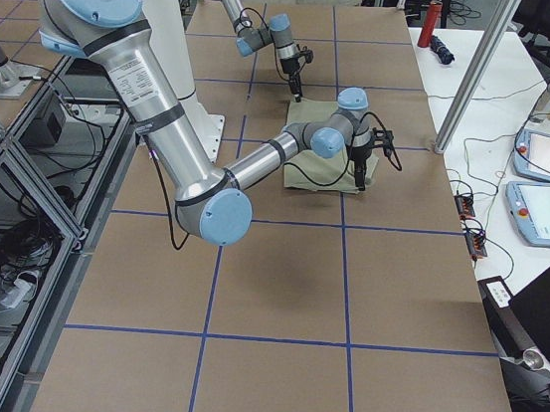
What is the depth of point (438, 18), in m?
1.934
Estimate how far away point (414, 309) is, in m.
1.066
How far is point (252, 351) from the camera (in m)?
0.993
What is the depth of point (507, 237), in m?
1.337
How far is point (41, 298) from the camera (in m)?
1.860
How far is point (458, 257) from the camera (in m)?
1.162
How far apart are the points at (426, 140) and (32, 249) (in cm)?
201.1
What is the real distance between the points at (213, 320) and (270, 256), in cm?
26.5
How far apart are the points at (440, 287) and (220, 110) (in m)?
1.111
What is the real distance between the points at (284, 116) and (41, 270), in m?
1.487
